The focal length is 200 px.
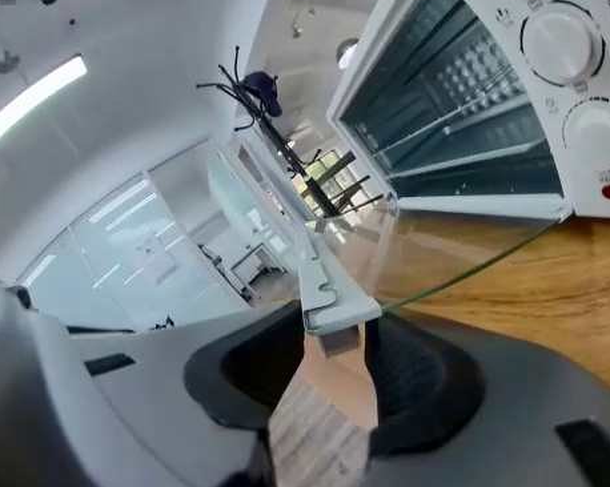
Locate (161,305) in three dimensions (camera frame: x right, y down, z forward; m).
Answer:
(-1.509, 0.688, 1.956)

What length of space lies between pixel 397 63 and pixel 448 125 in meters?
0.24

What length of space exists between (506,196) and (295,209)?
0.94m

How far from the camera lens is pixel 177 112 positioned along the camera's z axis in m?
2.11

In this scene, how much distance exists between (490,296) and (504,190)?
0.427ft

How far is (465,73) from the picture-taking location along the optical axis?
217 millimetres

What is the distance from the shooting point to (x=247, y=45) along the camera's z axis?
114.2 centimetres

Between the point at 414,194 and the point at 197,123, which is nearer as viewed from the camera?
the point at 414,194

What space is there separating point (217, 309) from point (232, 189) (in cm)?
158.5

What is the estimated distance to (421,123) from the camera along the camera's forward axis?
1.116ft

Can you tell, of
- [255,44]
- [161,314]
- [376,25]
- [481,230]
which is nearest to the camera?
[376,25]

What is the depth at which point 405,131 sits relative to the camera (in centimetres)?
34.5

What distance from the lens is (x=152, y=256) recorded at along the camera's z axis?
6.488ft

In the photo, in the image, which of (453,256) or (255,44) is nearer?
(453,256)

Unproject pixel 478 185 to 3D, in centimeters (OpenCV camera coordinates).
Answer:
(24.0, -7.3, 20.8)

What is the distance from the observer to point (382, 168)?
0.37 m

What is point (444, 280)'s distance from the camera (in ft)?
0.64

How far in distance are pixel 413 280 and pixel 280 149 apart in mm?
849

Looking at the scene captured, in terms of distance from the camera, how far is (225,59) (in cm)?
143.0

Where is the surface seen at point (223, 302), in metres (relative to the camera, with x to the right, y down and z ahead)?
(-0.915, 0.672, 2.230)

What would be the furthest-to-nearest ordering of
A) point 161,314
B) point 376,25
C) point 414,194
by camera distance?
1. point 161,314
2. point 414,194
3. point 376,25

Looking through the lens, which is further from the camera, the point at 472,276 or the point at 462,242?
the point at 462,242

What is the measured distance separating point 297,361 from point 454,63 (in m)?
0.50
